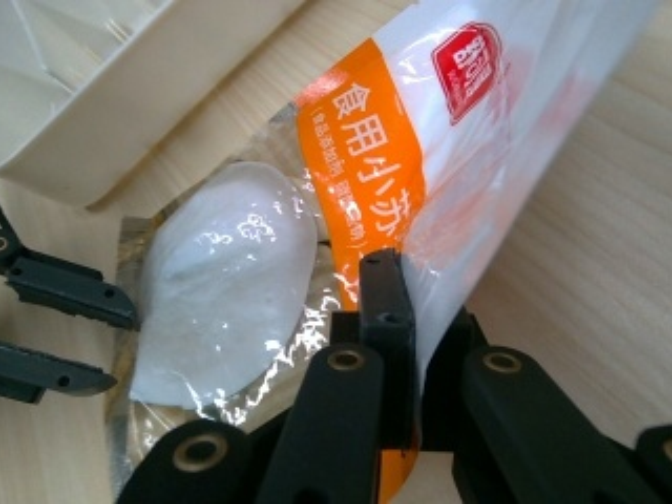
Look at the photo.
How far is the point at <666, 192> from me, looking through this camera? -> 12.8 cm
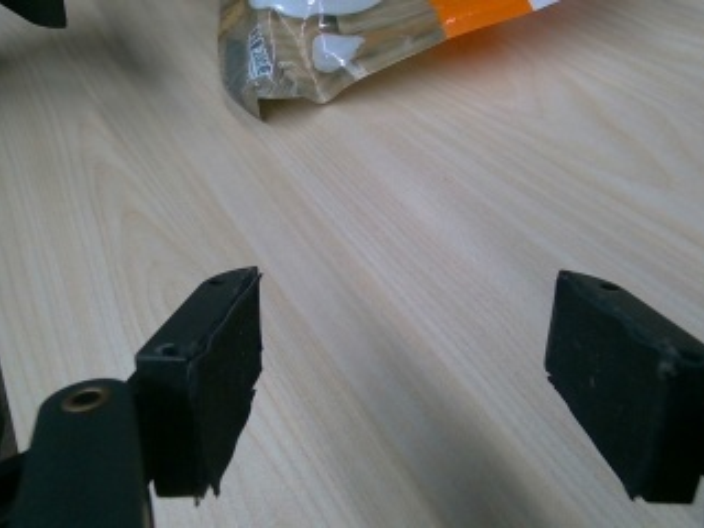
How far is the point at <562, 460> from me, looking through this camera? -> 13.0 cm
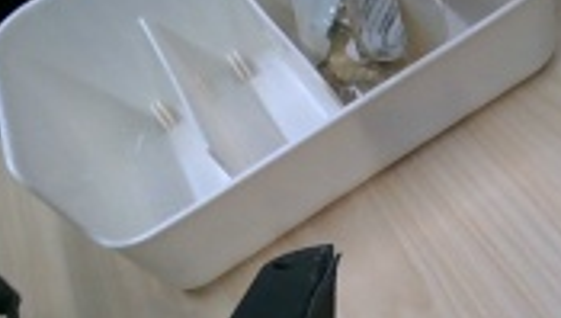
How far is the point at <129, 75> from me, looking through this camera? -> 39.6 cm
